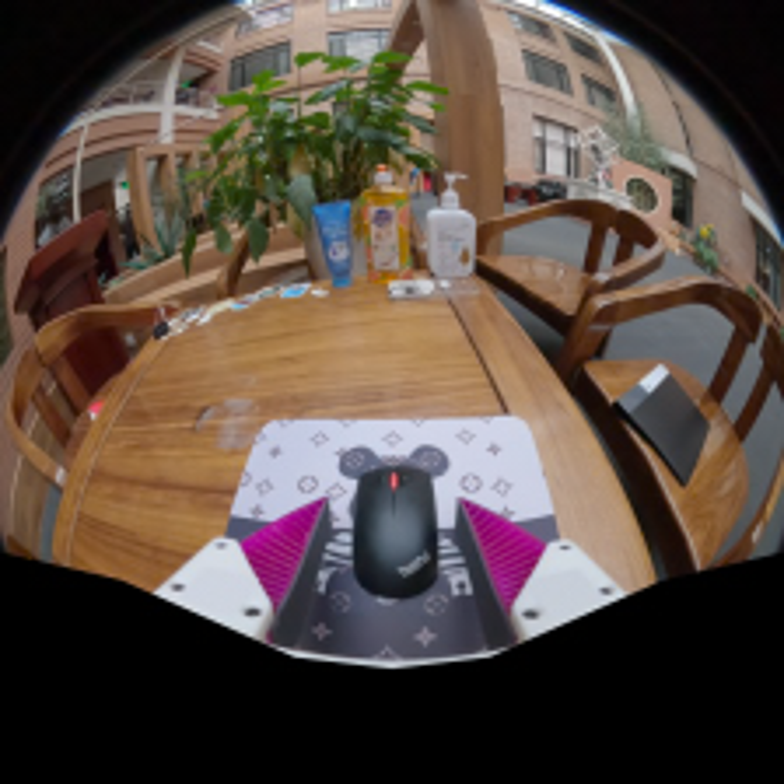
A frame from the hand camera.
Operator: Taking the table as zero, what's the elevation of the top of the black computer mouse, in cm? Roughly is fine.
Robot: 4 cm
